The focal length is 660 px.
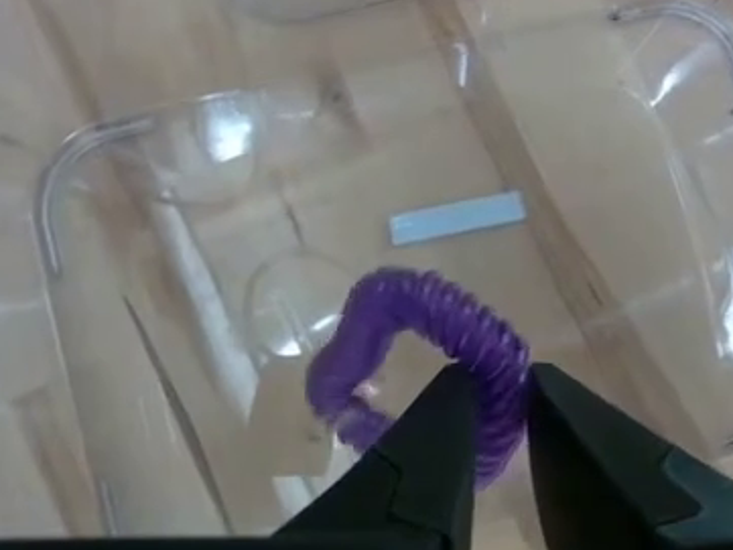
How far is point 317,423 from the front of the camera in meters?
0.203

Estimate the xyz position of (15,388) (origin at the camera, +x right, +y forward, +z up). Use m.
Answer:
(-0.104, 0.210, -0.034)

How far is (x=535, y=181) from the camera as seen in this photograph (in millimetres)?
206

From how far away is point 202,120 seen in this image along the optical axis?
21.5 centimetres

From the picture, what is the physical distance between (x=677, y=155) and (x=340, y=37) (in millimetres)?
115

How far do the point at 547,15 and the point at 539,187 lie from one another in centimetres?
5.8

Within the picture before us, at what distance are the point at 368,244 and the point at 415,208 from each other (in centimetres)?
1.9

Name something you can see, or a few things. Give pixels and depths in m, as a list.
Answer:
- purple keychain (405,299): 0.112 m

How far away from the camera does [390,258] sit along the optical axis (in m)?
0.206

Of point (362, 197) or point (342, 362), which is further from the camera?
point (362, 197)

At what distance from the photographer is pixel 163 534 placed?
0.203m

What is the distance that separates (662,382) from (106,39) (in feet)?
0.677

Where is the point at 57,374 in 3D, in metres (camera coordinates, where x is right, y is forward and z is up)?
(-0.092, 0.210, -0.030)

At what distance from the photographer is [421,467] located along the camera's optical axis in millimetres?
70

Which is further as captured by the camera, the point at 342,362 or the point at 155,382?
the point at 155,382

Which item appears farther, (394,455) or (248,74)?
(248,74)

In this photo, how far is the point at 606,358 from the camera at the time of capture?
0.199 m

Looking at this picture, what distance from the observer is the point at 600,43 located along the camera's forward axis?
0.209m
